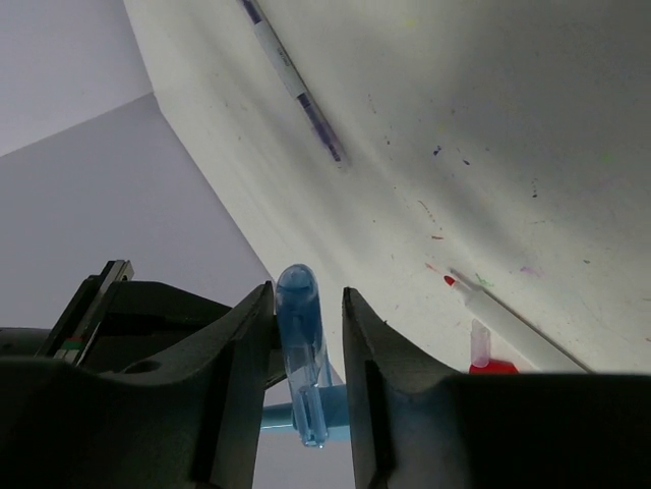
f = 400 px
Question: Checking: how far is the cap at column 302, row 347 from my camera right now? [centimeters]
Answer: ~13 cm

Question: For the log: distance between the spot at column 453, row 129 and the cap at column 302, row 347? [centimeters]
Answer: ~10 cm

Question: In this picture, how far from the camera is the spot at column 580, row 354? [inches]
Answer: ~7 in

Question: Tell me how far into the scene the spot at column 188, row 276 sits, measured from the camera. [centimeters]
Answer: ~65 cm

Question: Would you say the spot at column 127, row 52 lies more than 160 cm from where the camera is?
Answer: nope

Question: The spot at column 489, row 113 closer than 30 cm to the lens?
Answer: yep

